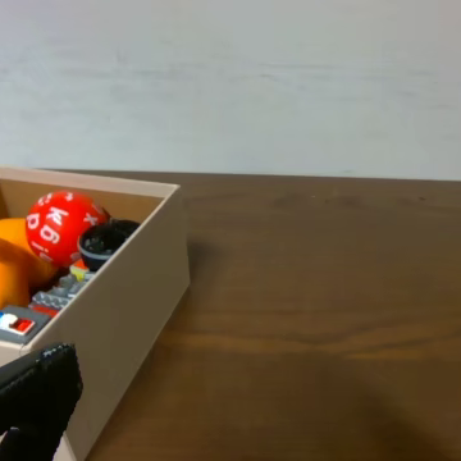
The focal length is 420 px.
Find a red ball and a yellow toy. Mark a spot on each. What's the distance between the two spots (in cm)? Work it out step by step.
Red ball: pixel (64, 213), depth ≈ 31.9 cm
Yellow toy: pixel (5, 269), depth ≈ 29.6 cm
Difference in the image plane ≈ 5.2 cm
Depth difference = 31.9 − 29.6 = 2.3 cm
Distance = √(difference in the image plane² + depth difference²) = √(5.2² + 2.3²) = 5.7 cm
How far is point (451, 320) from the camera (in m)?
0.36
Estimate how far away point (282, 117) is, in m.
0.58
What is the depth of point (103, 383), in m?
0.25
